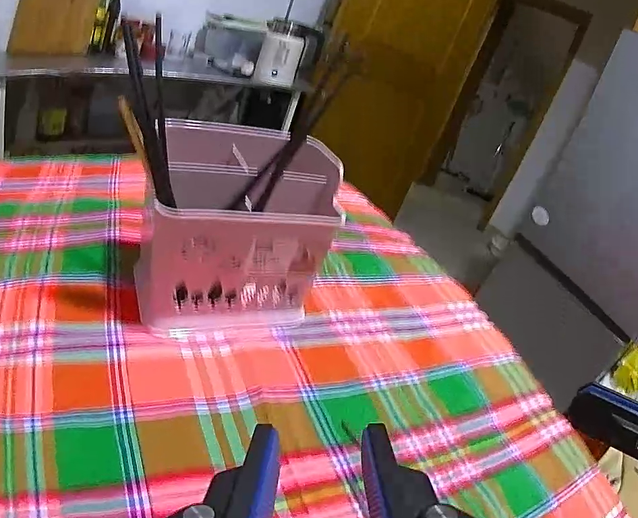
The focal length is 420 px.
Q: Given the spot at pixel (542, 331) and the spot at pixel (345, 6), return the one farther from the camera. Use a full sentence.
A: Of the two, the spot at pixel (542, 331) and the spot at pixel (345, 6), the farther is the spot at pixel (345, 6).
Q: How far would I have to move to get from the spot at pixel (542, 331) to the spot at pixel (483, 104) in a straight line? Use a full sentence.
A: The distance separating the spot at pixel (542, 331) and the spot at pixel (483, 104) is roughly 3.10 m.
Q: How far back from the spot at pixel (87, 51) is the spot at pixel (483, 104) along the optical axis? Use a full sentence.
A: Measured from the camera, the spot at pixel (483, 104) sits behind the spot at pixel (87, 51) by 2.30 m.
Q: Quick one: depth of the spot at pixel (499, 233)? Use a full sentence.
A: The camera depth at the spot at pixel (499, 233) is 3.06 m.
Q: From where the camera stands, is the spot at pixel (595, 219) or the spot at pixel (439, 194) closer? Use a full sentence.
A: Of the spot at pixel (595, 219) and the spot at pixel (439, 194), nearest the camera position is the spot at pixel (595, 219).
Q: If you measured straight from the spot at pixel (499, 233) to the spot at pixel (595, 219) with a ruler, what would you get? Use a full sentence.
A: The spot at pixel (595, 219) lies at a distance from the spot at pixel (499, 233) of about 2.19 m.
